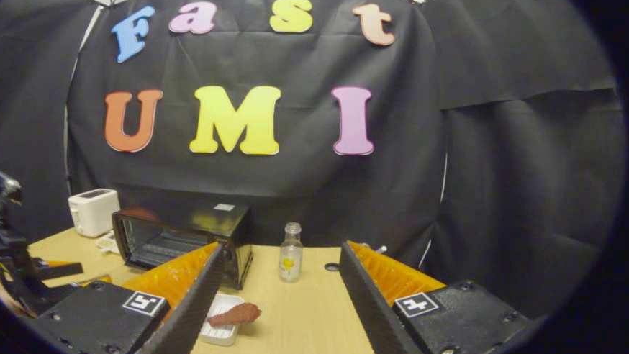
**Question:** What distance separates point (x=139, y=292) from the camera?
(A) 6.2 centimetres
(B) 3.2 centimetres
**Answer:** A

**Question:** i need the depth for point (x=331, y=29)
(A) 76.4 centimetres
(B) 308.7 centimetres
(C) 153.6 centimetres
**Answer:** A

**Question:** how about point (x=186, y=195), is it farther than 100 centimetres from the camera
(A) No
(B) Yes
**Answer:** A

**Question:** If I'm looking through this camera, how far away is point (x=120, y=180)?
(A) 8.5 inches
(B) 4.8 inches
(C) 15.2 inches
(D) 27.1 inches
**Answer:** D

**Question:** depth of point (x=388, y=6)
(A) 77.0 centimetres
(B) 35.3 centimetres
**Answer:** A

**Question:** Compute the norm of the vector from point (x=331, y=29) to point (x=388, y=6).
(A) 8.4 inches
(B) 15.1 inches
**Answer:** B

